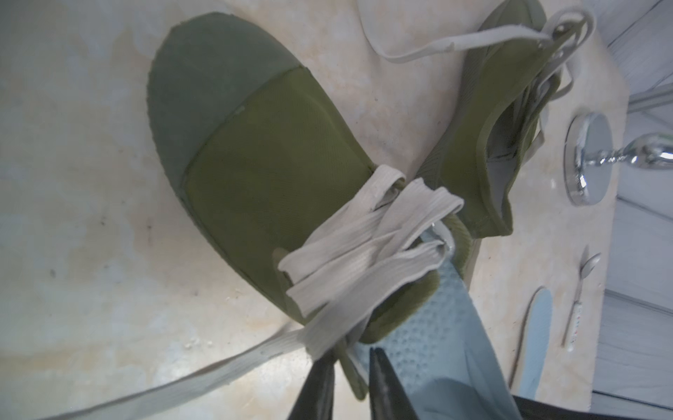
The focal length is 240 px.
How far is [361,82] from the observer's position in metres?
0.18

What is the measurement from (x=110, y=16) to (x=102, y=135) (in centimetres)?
5.3

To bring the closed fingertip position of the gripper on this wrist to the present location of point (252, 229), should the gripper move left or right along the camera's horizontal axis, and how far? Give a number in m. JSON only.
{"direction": "left", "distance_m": 0.040}

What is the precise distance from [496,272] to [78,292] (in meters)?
0.37

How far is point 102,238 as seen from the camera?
11.4 cm

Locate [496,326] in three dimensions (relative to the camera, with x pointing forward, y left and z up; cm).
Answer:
(30.3, -19.7, -12.5)

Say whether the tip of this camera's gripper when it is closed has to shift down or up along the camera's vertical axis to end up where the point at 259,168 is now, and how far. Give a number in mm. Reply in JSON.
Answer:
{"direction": "up", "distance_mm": 72}

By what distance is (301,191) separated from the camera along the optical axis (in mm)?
103

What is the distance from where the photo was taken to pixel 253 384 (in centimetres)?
15.3

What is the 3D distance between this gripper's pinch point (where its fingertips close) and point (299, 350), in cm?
8.7

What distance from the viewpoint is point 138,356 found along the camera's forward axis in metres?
0.12

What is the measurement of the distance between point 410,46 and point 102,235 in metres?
0.25

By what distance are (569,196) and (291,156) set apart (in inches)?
19.65

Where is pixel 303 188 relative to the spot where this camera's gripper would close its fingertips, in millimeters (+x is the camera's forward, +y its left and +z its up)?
(8, 18, 64)

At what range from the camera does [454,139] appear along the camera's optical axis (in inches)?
7.25

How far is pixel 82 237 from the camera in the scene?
111 millimetres

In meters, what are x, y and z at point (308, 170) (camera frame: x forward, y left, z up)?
(0.104, 0.016, 0.021)

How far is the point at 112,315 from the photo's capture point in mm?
117

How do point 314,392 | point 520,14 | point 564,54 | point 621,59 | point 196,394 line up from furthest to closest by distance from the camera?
point 621,59 → point 520,14 → point 564,54 → point 196,394 → point 314,392

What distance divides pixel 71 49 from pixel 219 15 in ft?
0.22

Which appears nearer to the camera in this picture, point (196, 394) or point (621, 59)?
point (196, 394)

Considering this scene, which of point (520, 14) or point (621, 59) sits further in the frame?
point (621, 59)

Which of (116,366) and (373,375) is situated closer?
(373,375)

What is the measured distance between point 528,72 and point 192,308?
25.6 cm

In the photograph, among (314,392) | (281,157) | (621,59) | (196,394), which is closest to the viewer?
(314,392)

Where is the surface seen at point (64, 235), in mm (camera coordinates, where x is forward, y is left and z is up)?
(108, 128, -6)

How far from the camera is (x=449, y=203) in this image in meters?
0.10
